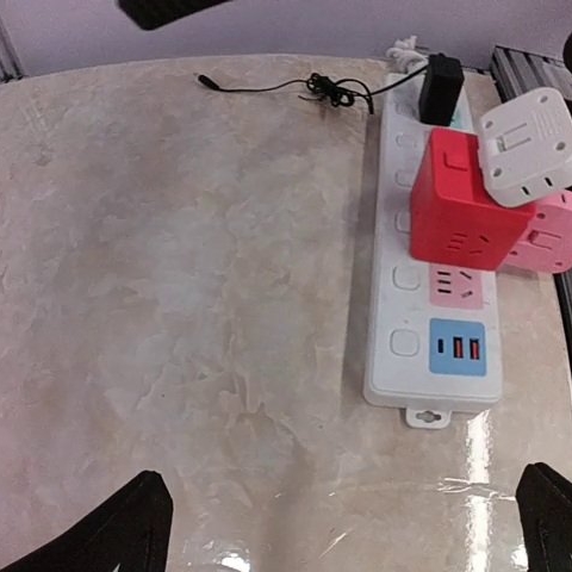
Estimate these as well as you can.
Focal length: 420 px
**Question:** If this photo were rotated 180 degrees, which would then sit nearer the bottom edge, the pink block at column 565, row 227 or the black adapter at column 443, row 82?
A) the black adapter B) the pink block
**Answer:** A)

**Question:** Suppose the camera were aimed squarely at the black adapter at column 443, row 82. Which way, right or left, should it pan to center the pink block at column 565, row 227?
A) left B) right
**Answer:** B)

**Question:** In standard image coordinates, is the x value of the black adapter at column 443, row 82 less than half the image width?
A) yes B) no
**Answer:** B)

